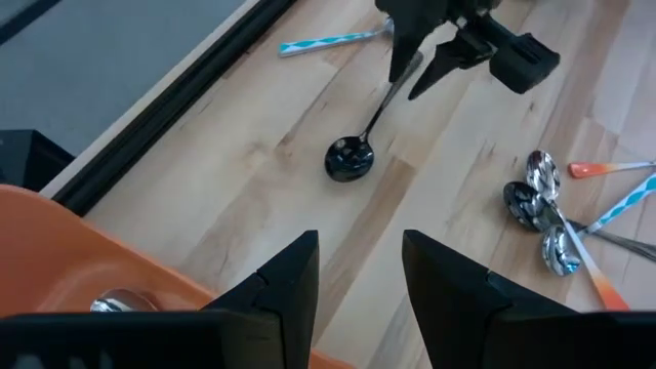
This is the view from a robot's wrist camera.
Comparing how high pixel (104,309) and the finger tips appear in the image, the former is lower.
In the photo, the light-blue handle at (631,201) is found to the right of the gripper.
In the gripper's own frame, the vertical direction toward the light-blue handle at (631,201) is down.
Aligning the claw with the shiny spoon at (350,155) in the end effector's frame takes 0.6 centimeters right and 2.1 centimeters down.
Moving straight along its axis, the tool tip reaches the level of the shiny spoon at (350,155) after 20.3 centimeters.
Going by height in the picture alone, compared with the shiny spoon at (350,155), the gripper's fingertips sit lower.
